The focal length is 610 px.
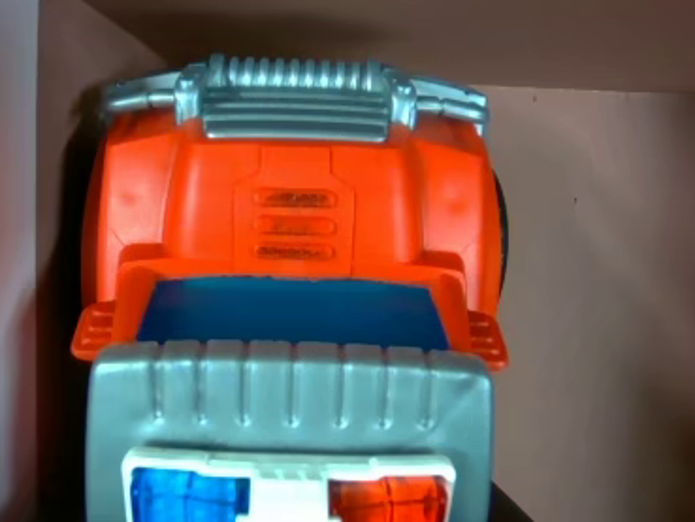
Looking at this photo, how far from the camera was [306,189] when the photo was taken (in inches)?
2.86

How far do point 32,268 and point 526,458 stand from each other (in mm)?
136

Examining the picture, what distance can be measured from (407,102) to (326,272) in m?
0.025

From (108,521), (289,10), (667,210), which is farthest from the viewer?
(667,210)

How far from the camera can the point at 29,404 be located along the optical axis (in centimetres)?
7.2

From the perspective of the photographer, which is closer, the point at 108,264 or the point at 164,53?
the point at 108,264

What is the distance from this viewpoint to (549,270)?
159mm

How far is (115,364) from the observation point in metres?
0.058

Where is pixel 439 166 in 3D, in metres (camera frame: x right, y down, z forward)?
(0.011, -0.012, 0.078)

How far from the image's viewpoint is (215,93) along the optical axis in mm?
74

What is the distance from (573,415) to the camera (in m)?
0.164

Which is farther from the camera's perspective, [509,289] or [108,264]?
[509,289]

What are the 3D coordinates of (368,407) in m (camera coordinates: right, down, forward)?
(0.002, 0.014, 0.060)

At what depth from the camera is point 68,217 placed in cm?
7.9

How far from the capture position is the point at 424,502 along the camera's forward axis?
62 millimetres

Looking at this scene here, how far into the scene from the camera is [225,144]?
7.2 centimetres

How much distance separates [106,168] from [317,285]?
30 mm

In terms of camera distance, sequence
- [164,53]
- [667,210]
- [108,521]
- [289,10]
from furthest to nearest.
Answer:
[667,210] → [164,53] → [289,10] → [108,521]

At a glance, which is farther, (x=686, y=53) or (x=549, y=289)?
(x=549, y=289)

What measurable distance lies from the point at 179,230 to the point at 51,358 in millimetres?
25

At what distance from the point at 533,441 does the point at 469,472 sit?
112mm

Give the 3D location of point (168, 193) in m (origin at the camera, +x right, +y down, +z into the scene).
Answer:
(-0.022, -0.008, 0.073)

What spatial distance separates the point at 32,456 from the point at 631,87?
0.465ft
